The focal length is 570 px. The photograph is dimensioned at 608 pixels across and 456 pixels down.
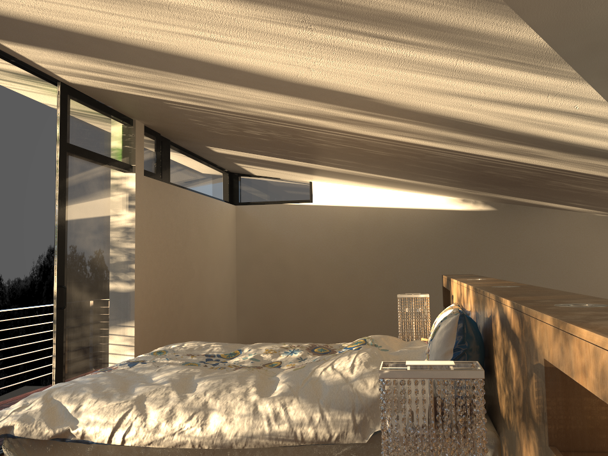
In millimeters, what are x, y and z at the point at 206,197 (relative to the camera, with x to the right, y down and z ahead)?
(-1196, -378, 7006)

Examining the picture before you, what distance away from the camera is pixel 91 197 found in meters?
4.58

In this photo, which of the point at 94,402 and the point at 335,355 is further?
the point at 335,355

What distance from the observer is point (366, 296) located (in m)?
7.73

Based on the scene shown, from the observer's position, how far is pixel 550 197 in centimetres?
636

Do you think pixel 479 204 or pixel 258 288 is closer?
pixel 479 204

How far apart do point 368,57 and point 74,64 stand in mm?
2035

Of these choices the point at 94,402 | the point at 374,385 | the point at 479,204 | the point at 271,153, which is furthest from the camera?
the point at 479,204

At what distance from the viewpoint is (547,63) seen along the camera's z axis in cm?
249

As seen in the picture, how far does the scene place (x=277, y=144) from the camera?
18.0ft

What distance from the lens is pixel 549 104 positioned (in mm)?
3061

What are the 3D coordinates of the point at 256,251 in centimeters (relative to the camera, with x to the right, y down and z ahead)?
(-68, 33, 806)

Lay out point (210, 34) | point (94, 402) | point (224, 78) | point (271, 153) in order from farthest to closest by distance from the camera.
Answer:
point (271, 153)
point (224, 78)
point (210, 34)
point (94, 402)

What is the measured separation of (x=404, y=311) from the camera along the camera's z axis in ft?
14.1

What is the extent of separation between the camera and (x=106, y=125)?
15.9 feet

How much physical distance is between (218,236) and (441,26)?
5.49 meters

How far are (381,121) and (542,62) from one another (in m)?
1.60

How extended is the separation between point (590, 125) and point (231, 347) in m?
2.63

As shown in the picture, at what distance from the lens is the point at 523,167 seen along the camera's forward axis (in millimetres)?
4878

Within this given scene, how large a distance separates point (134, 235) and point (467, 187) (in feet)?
12.2

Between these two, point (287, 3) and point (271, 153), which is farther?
point (271, 153)

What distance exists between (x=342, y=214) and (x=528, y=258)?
256 cm

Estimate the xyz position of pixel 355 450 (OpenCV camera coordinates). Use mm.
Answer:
(197, 847, 2161)
